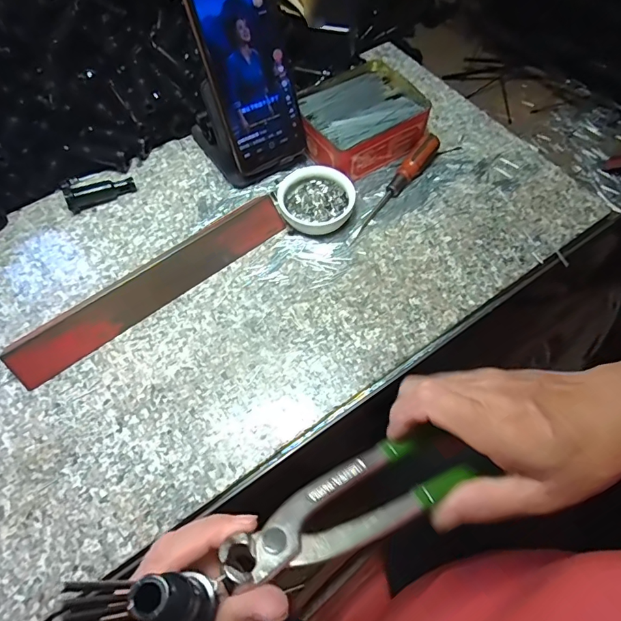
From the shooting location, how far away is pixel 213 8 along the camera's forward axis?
1.242 ft

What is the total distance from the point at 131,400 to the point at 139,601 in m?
0.244

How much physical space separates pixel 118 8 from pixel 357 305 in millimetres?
420

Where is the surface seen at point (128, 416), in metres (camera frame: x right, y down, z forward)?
(-0.144, 0.084, 0.367)

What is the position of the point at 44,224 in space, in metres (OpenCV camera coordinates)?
(-0.267, -0.087, 0.465)

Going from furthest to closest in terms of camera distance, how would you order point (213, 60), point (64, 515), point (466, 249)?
point (466, 249) → point (213, 60) → point (64, 515)

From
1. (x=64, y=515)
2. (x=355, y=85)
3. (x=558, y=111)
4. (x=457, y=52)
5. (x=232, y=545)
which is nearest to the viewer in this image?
(x=232, y=545)

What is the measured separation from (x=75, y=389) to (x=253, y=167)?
263 millimetres

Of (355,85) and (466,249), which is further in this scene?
(355,85)

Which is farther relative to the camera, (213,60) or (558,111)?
(558,111)

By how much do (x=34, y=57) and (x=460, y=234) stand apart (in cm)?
47.4

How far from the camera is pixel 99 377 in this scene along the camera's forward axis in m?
0.384

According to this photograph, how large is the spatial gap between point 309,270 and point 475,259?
15.7cm

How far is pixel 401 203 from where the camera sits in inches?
18.34

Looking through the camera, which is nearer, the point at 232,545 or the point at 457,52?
the point at 232,545

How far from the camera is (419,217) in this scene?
1.504 feet

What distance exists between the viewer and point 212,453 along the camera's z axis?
35.2 centimetres

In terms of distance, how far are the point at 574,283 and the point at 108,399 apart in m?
1.272

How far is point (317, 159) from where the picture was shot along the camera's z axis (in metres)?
0.483

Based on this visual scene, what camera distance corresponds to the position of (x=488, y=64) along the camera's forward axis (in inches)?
24.19

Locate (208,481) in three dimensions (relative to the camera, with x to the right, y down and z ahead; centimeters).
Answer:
(-7.5, 12.6, 34.2)

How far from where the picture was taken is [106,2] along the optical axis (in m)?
0.499

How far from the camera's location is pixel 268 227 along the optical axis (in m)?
0.449
